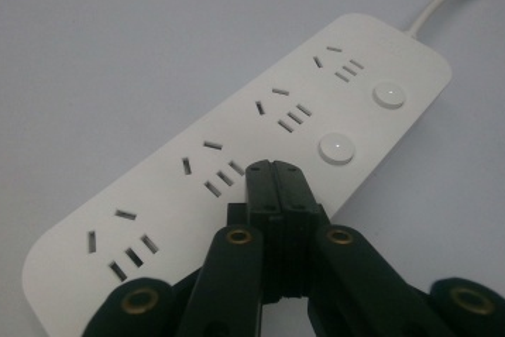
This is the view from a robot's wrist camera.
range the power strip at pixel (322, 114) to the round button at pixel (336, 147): 2 cm
